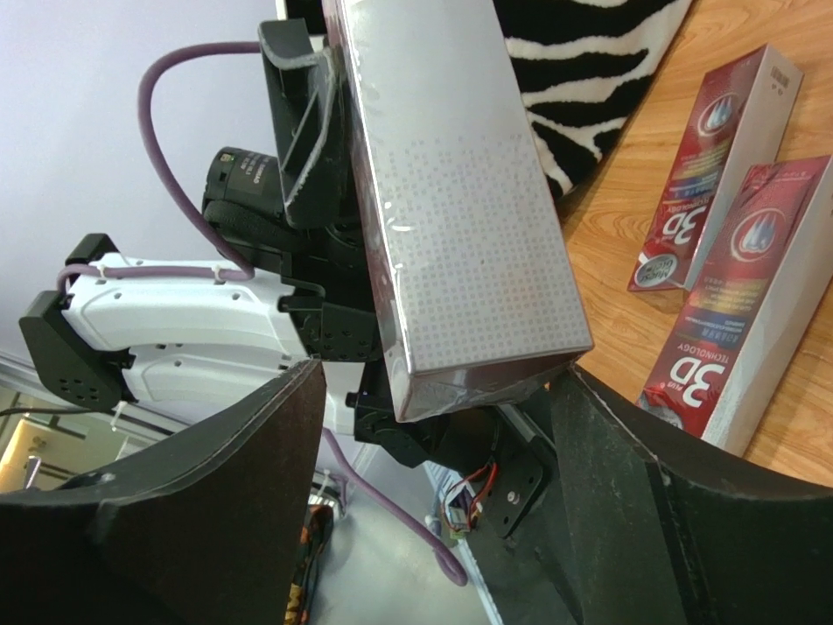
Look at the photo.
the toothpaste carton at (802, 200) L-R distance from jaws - Right 8.1 inches.
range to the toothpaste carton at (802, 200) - 12.3 inches.
